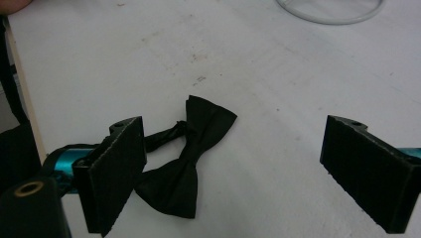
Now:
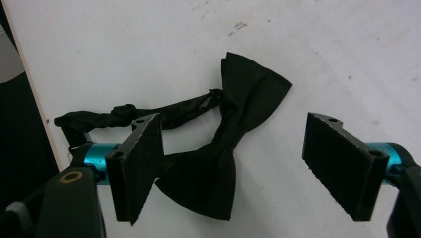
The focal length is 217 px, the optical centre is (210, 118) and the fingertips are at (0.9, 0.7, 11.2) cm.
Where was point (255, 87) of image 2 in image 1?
[211, 118]
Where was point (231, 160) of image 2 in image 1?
[194, 170]
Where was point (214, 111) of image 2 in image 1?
[181, 138]
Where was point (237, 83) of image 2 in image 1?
[197, 116]
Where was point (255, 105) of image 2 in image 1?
[210, 130]
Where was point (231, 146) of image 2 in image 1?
[194, 160]
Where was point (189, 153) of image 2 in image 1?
[161, 165]
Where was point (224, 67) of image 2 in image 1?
[188, 106]
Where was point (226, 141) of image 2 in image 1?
[189, 155]
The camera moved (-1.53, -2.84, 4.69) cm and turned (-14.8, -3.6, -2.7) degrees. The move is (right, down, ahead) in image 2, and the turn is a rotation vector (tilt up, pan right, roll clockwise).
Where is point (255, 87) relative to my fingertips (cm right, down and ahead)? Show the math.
In image 1: (211, 118)
Lens distortion: small
With the camera's turn undone = (211, 118) rotated by (14.8, 3.6, 2.7) degrees = (226, 61)
Shift in x = 226 - 255 = -29 px
Pixels from centre = 226 - 210 = 16 px
Depth = (focal length * move right - pixels from centre * move ahead) / shift = (217 * (-1.53) - 16 * 4.69) / (-29) = (-332.01 - 75.04) / (-29) = -407.05 / (-29) = 14.0 cm
Right of the camera = (x - centre x) * depth / focal length = (255 - 210) * 14.0 / 217 = 2.9 cm
Down from the camera = (y - centre y) * depth / focal length = (87 - 118) * 14.0 / 217 = -2.0 cm
Offset = (right, down, depth) - fingertips = (2.9, -2.0, 14.0) - (0.9, 0.7, 11.2) = (2.0, -2.7, 2.8) cm
Is that point where the fingertips would close? no
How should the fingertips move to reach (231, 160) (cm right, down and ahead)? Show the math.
In image 1: (194, 170)
Lens distortion: small
With the camera's turn undone = (194, 170) rotated by (14.8, 3.6, 2.7) degrees = (207, 112)
Shift in y = 112 - 160 = -48 px
Pixels from centre = 112 - 118 = -6 px
Depth = (focal length * move down - pixels from centre * move ahead) / shift = (217 * (-2.84) - (-6) * 4.69) / (-48) = (-616.28 - (-28.14)) / (-48) = -588.14 / (-48) = 12.3 cm
Right of the camera = (x - centre x) * depth / focal length = (231 - 210) * 12.3 / 217 = 1.2 cm
Down from the camera = (y - centre y) * depth / focal length = (160 - 118) * 12.3 / 217 = 2.4 cm
Offset = (right, down, depth) - fingertips = (1.2, 2.4, 12.3) - (0.9, 0.7, 11.2) = (0.3, 1.7, 1.1) cm
Is that point where the fingertips would close? no
